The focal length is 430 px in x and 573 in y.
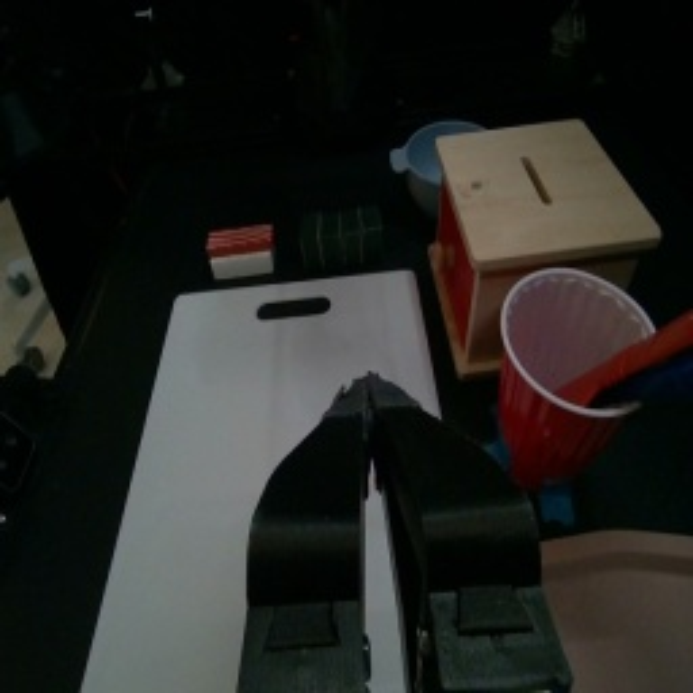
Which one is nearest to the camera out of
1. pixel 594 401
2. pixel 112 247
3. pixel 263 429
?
pixel 594 401

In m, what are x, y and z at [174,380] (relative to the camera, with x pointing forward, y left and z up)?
(0.437, 0.176, -0.025)

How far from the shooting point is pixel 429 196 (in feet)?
1.669

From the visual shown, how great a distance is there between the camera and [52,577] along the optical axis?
33.2 cm

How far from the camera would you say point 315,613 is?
0.232 feet

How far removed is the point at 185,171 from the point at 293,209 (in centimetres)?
22.6

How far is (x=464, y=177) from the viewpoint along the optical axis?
39.4cm

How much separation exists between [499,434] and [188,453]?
0.280 m

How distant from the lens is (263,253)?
50.1 cm

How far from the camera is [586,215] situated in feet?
1.159

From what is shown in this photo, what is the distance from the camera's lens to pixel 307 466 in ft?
0.292

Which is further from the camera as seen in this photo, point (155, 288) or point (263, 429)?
point (155, 288)

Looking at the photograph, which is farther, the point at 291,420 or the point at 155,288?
the point at 155,288

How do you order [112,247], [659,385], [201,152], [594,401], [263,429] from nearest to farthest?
[659,385] → [594,401] → [263,429] → [112,247] → [201,152]

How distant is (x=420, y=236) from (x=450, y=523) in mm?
491

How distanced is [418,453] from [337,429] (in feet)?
0.070

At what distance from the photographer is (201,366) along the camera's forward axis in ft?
1.456

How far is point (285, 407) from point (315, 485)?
32.9 centimetres

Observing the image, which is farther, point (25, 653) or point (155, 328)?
point (155, 328)

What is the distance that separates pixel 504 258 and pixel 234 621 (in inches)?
11.39

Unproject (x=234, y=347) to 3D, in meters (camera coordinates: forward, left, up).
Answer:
(0.454, 0.119, 0.000)

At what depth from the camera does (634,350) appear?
0.813ft

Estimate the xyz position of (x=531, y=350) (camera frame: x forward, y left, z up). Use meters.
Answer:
(0.348, -0.153, -0.002)
